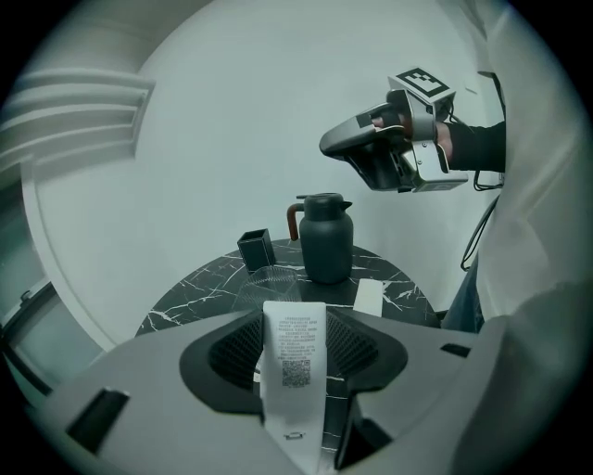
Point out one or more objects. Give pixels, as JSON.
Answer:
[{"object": "clear container", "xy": [270, 279]}, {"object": "white remote control", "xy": [295, 363]}]

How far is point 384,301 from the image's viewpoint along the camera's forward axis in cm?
26.8

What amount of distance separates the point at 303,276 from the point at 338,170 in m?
0.425

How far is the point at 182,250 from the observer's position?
3.094 feet

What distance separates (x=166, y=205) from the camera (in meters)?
0.794

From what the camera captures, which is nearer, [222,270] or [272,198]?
[222,270]

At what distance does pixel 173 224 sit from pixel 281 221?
866 millimetres

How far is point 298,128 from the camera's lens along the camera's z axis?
0.473m

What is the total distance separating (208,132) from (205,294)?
29.50 inches

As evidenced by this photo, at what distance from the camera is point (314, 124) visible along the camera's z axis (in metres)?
0.456

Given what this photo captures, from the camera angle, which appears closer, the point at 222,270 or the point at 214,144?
the point at 222,270

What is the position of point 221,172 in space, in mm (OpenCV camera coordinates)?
(-367, -338, 615)

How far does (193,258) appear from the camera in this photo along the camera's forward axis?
0.943 meters

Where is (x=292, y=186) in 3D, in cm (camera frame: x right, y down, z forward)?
(-1.3, -23.0, 57.8)

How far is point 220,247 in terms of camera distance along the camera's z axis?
2.684ft

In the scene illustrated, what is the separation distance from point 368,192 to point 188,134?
0.973 m

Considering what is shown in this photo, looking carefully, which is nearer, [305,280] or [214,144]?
[305,280]

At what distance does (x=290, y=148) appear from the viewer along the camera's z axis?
20.27 inches
